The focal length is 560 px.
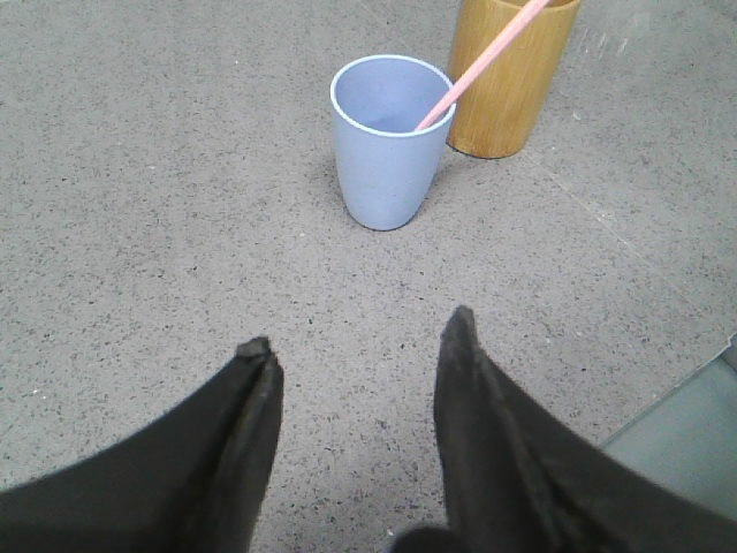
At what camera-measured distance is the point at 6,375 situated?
33.9cm

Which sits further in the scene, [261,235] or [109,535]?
[261,235]

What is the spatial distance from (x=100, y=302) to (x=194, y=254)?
0.219 feet

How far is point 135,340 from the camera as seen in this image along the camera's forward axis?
35.7cm

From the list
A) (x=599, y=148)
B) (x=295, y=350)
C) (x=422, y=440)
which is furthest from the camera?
(x=599, y=148)

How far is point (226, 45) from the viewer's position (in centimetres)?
55.1

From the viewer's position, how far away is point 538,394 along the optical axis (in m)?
0.350

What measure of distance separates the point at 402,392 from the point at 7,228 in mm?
301

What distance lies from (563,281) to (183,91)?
1.180 feet

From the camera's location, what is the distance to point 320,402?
34.0 centimetres

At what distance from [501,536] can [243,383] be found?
4.7cm

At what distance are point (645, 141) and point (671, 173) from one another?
0.133ft

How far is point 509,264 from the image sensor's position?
0.409 metres

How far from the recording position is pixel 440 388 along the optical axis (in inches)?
4.90

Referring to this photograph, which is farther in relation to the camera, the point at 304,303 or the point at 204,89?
the point at 204,89

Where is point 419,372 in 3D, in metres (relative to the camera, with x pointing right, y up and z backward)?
(0.031, -0.076, -0.354)

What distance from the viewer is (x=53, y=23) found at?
0.556m

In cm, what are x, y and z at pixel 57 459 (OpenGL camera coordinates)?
(-17.2, -11.4, -31.3)

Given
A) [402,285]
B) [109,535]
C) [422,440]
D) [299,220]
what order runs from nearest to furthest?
[109,535], [422,440], [402,285], [299,220]

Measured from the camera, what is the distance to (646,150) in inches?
19.30

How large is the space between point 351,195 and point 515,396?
309mm

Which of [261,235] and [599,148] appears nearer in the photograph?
[261,235]

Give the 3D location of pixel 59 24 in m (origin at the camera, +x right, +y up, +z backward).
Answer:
(-0.302, 0.220, -0.555)
